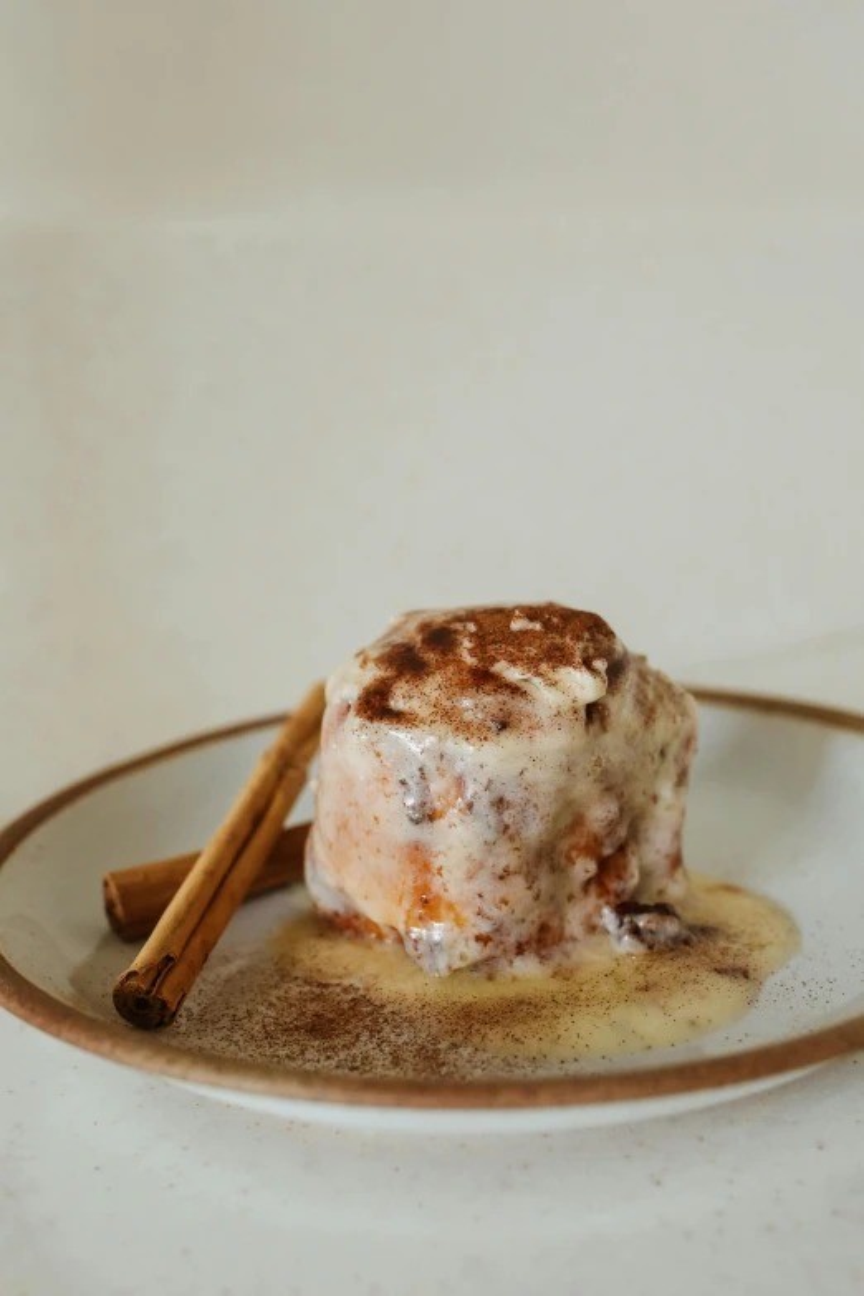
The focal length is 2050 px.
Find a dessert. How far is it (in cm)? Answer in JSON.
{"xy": [502, 788], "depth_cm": 35.7}
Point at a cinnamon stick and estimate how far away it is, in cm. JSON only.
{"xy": [220, 876], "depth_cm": 38.0}
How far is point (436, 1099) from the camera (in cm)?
29.1
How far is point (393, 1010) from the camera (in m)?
0.353
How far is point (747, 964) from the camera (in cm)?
36.1
